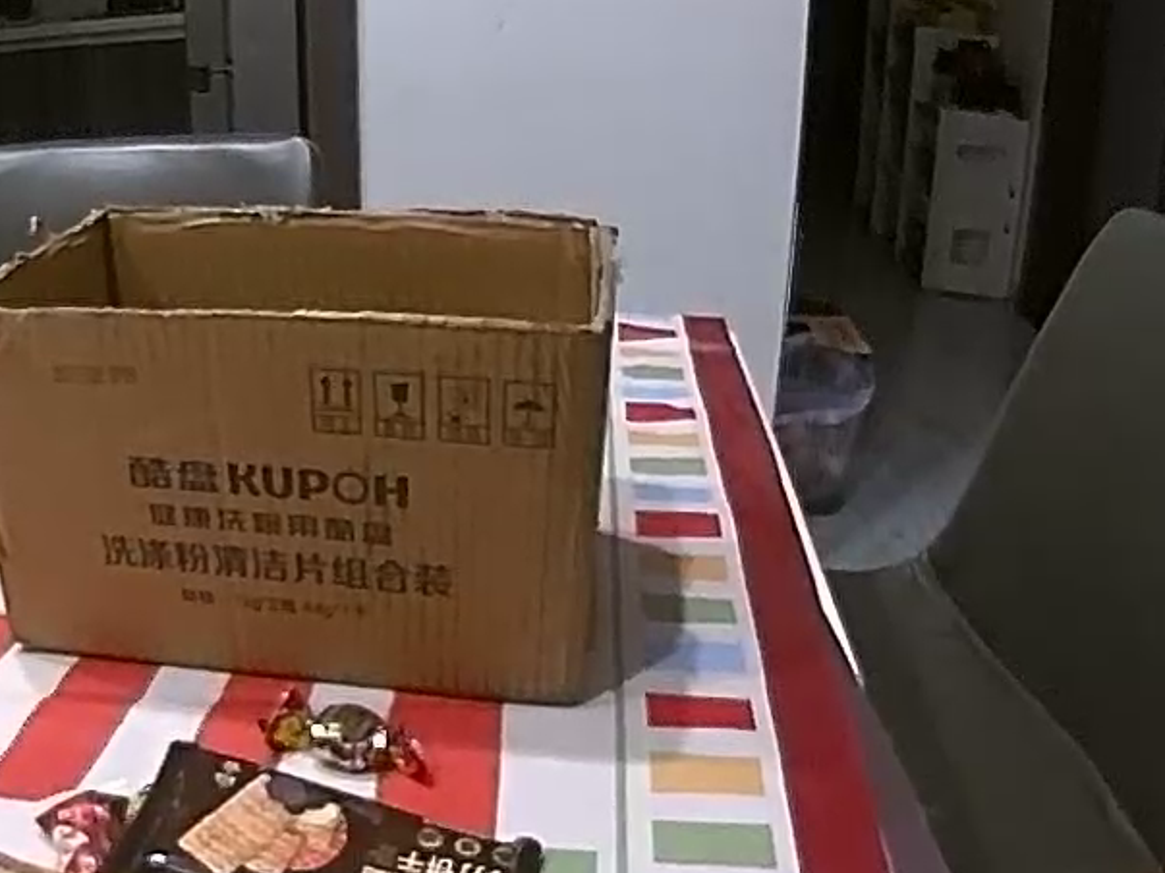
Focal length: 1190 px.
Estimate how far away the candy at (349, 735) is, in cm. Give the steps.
Real size ≈ 5.9 cm
Opposite edges: (263, 715), (422, 753)
Apparent size = √((422 - 263)² + (753 - 715)²) = 163 px
Distance from the camera = focal length × real size / apparent size = 1190 × 5.9 / 163 = 43.1 cm
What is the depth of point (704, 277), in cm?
158.5
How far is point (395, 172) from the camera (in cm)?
156.7
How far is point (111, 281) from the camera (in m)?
0.534
